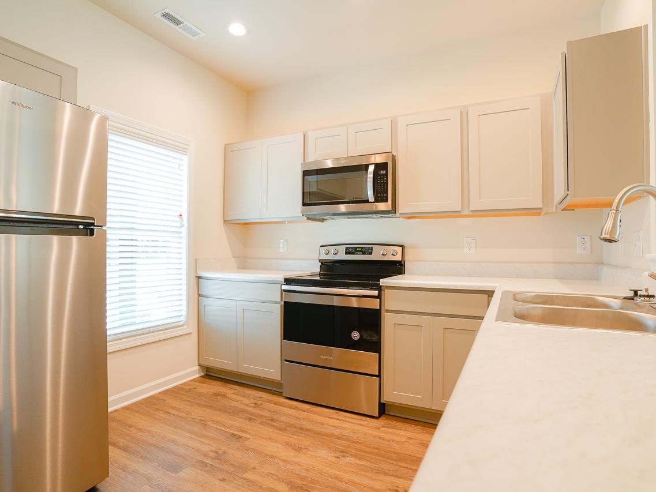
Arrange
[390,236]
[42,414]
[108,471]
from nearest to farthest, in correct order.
[42,414] < [108,471] < [390,236]

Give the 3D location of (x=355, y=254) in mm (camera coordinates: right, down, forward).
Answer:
(232, 72, 3107)

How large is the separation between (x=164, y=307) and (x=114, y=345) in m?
0.47

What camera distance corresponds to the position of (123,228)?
264 cm

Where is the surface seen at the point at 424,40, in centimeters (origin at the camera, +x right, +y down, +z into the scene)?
(75, -159, 287)

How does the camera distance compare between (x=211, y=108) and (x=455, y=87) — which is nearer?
(x=455, y=87)

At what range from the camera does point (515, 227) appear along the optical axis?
2.72m

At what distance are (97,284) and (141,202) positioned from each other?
1.26 metres

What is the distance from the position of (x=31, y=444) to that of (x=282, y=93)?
3264 millimetres

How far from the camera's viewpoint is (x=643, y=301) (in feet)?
4.28

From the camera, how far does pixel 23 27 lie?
214 centimetres

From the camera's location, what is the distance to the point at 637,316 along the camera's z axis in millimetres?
1135

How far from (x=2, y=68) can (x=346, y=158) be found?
2072mm

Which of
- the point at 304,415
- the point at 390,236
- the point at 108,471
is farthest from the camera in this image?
the point at 390,236

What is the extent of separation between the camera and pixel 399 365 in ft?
7.99

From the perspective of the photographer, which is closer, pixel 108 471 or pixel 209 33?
pixel 108 471

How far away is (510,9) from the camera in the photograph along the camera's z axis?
2487mm

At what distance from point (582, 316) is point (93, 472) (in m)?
2.06

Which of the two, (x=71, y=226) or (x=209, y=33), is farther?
(x=209, y=33)

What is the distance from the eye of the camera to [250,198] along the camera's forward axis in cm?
342

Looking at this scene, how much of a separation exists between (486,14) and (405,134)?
3.08 feet

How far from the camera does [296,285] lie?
275cm

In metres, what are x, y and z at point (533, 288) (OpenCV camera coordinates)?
(1.08, 0.22, 1.94)
